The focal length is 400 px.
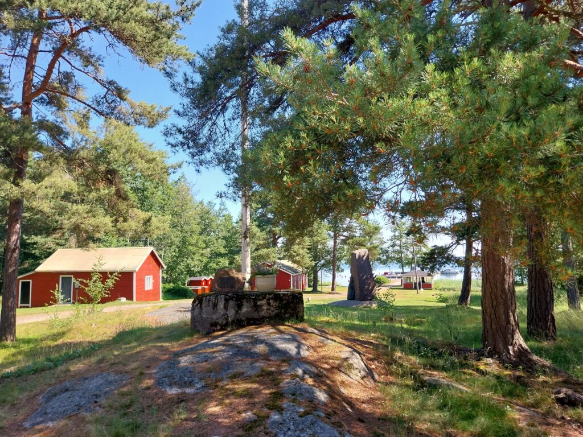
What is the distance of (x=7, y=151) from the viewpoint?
11.7 metres

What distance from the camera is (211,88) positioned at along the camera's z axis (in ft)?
26.6

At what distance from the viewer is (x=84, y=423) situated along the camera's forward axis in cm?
411

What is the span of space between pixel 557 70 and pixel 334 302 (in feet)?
50.2

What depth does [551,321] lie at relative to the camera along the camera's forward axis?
7957 mm

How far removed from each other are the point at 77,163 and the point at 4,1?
4.59 meters

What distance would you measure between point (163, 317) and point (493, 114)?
1204cm

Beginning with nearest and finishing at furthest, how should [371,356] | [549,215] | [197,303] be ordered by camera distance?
[549,215] → [371,356] → [197,303]

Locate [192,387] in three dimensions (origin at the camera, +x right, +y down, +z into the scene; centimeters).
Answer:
(-118, 201, 470)

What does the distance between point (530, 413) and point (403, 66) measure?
4.18 m

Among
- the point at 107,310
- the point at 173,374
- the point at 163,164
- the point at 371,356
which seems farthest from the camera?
the point at 107,310

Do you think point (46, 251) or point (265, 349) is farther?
point (46, 251)

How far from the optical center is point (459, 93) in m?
4.06

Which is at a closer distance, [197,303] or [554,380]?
[554,380]

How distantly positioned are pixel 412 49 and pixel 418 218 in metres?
1.81

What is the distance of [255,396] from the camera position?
169 inches

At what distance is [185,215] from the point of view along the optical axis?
43250mm

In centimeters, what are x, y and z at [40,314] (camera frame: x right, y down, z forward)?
(-1258, 480, 1980)

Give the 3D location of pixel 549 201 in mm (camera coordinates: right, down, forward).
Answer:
(2460, -160, 3777)

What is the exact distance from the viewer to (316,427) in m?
3.63

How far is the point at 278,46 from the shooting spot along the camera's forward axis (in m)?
7.95

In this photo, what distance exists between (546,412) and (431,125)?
12.3 feet

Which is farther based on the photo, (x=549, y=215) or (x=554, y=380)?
(x=554, y=380)
